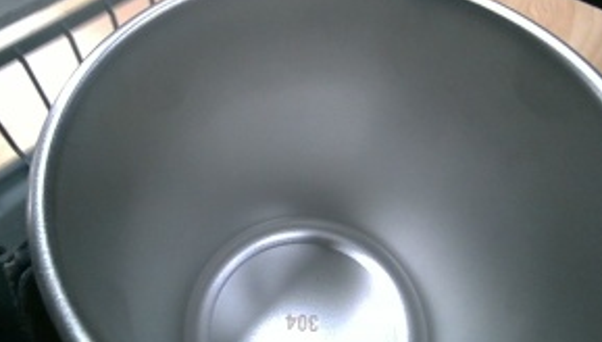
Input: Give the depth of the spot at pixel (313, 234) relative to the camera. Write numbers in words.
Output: thirteen centimetres
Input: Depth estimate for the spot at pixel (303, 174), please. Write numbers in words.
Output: twelve centimetres
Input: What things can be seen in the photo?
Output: A large round metal cup, some thin dark bars at the upper left and a light brown wood-like surface at the upper right are in view.
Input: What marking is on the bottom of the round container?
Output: The number 304 is marked on the bottom, and it appears upside down.
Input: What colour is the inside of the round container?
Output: The inside of the container is silver-grey.
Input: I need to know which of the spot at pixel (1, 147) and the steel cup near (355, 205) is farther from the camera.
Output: the spot at pixel (1, 147)
